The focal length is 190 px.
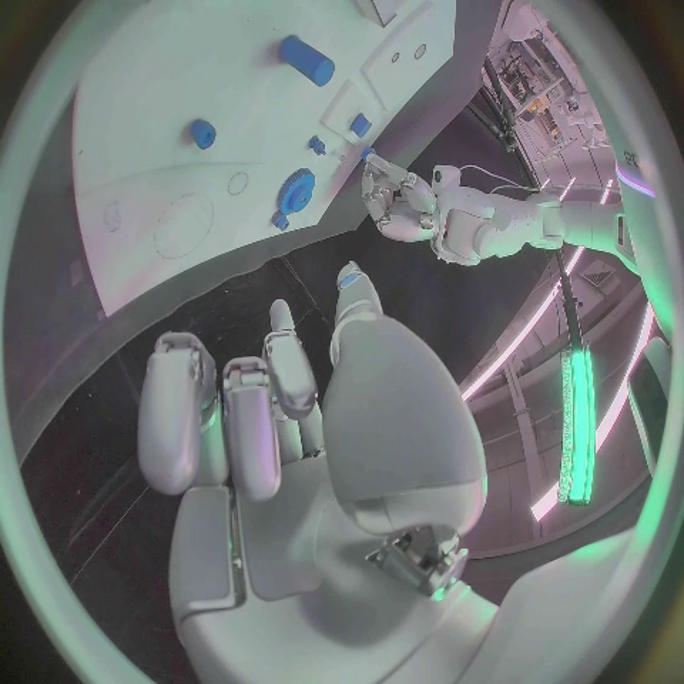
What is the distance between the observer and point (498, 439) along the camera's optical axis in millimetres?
1794

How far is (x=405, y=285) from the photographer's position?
3.237 feet

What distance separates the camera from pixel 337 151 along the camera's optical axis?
0.24 meters

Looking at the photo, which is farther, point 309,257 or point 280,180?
point 309,257

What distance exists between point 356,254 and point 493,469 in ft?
8.50

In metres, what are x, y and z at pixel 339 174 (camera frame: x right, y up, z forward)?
(0.007, 0.247, 0.304)

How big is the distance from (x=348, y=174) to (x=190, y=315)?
2.229 ft

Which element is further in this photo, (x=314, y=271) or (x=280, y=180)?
(x=314, y=271)

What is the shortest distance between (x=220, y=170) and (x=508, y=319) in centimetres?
152.6

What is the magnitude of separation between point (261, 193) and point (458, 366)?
1274mm

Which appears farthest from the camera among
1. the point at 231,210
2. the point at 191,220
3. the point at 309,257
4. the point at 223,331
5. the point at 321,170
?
the point at 309,257

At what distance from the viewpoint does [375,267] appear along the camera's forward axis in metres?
0.97

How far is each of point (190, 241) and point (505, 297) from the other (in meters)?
1.49

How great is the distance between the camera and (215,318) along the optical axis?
701mm

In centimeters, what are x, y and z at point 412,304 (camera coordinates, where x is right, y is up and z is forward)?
(42.3, 16.7, 101.1)

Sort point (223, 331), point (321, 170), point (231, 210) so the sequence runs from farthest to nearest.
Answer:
point (223, 331)
point (321, 170)
point (231, 210)

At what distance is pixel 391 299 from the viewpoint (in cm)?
101.3

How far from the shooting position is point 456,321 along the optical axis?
3.314 ft

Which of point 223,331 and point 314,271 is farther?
point 314,271

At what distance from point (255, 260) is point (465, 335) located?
3.866 feet

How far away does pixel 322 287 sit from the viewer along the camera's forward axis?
3.330 ft

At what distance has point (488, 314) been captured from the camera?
98.2cm

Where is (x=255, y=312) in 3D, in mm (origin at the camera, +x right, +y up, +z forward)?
(-371, 107, 839)
